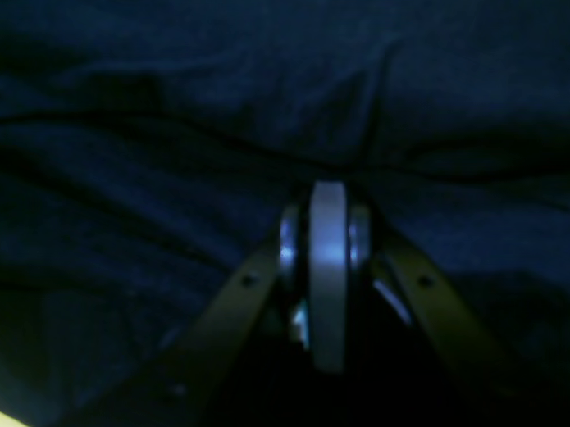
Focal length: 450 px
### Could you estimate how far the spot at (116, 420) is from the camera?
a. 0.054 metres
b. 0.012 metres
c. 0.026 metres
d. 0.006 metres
a

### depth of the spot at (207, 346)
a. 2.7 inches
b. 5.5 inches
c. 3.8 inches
a

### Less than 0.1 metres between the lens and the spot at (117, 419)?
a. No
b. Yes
b

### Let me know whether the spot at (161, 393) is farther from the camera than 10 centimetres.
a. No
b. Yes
a

